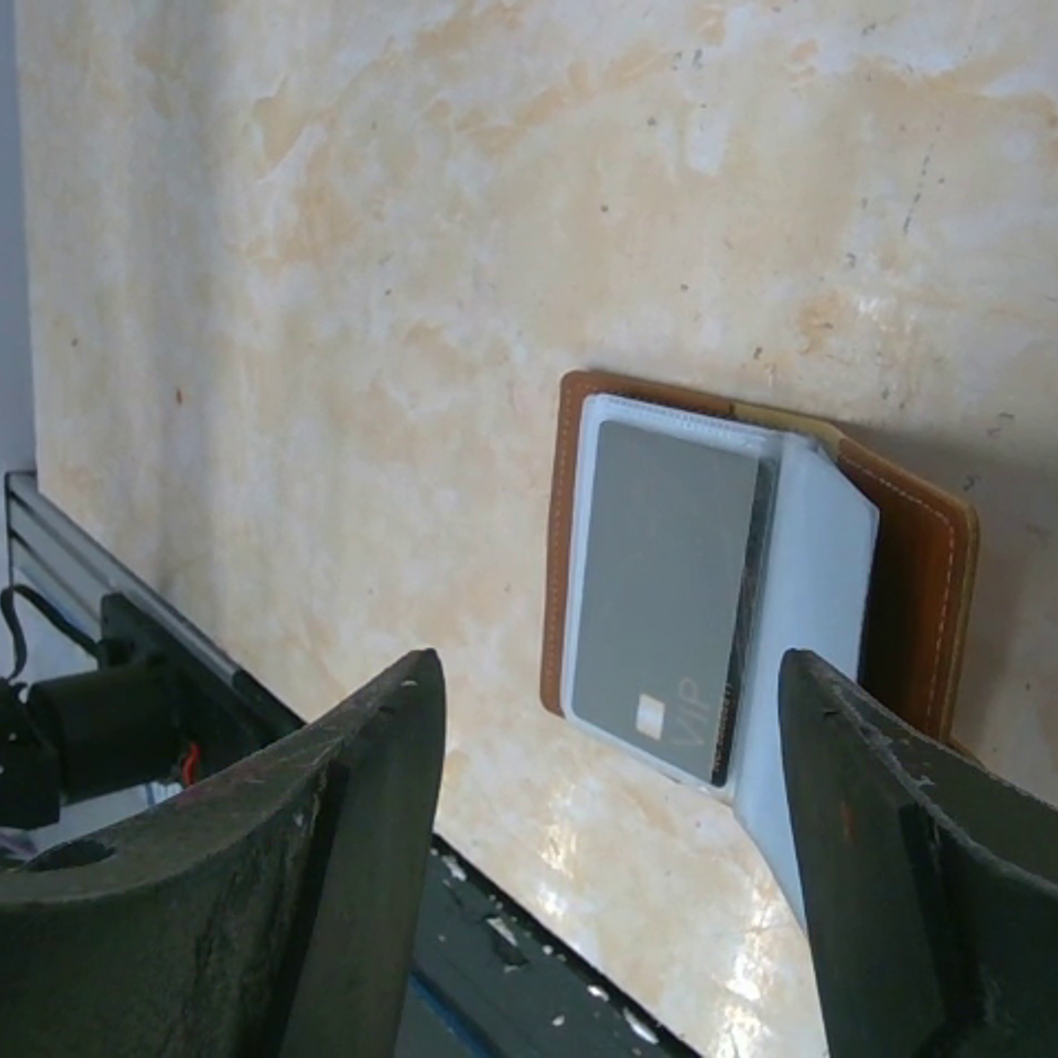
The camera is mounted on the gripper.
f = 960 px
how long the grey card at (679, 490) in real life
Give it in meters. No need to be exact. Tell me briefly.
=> close to 0.08 metres
